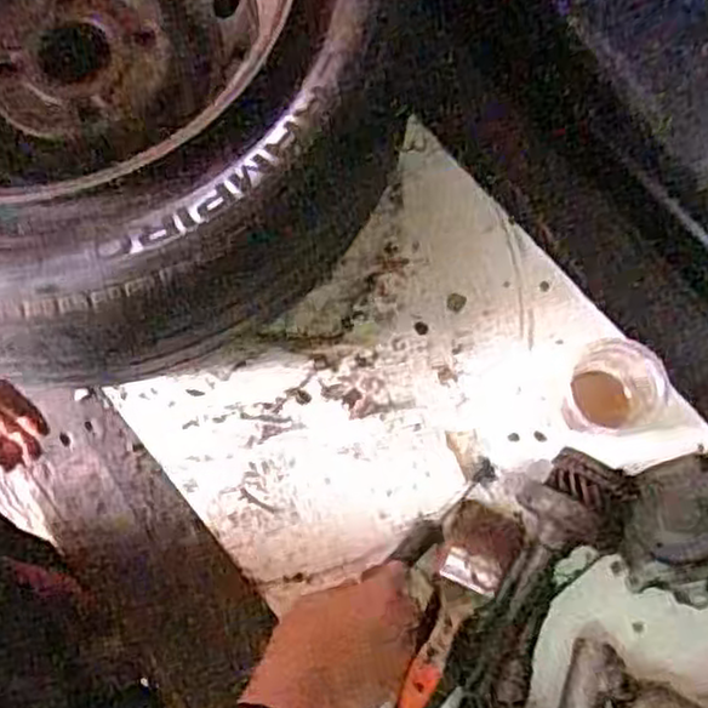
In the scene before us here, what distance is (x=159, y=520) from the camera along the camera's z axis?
2.271ft

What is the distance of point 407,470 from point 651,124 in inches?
12.82

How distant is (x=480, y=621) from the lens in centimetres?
64.4

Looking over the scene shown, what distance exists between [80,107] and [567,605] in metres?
0.55

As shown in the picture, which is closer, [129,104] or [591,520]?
[591,520]

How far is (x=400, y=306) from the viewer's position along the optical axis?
745 millimetres

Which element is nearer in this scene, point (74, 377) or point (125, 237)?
point (125, 237)

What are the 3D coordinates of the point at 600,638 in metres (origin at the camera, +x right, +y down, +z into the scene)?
(0.183, 0.213, 0.653)

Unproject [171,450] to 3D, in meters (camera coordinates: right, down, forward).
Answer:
(-0.148, 0.079, 0.701)

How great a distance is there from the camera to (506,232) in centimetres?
76.9

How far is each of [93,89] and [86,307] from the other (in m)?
0.24

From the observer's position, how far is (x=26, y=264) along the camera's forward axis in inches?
22.16

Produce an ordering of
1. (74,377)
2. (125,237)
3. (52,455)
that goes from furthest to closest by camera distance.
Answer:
(52,455) > (74,377) > (125,237)

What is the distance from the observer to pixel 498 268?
754 mm

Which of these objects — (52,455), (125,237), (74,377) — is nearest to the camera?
(125,237)

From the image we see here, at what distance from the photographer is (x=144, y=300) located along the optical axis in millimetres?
579

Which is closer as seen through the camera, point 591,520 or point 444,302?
point 591,520

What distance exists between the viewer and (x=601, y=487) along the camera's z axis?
637 mm

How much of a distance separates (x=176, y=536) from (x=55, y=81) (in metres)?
0.38

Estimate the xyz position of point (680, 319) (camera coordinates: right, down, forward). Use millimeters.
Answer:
(272, -27, 755)

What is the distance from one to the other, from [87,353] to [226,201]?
0.469 feet

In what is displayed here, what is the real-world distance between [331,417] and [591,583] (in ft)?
0.79

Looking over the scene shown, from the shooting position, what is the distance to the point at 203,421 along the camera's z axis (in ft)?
2.33
